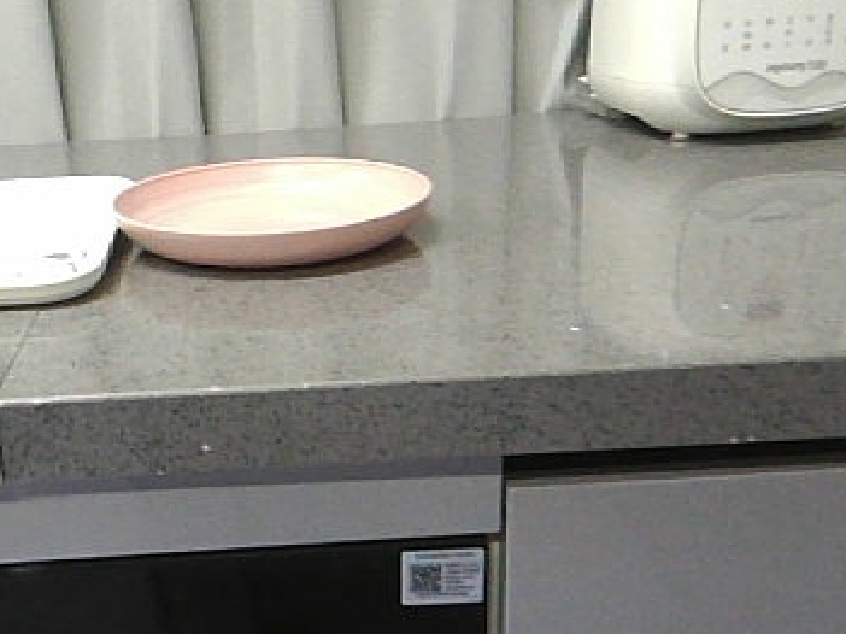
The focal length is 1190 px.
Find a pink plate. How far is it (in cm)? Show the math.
Location: (251, 213)
Edge pixels: (119, 219), (422, 206)
Span in pixels = √((422 - 119)² + (219 - 206)²) = 303 px
Actual span ≈ 19.0 cm
Distance = focal length · actual span / span in pixels = 1190 · 19.0 / 303 = 74.6 cm
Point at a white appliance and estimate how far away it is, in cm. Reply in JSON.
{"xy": [743, 15], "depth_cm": 85.6}
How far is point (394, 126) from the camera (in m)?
1.088
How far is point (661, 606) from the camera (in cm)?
57.9
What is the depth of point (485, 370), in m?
0.522
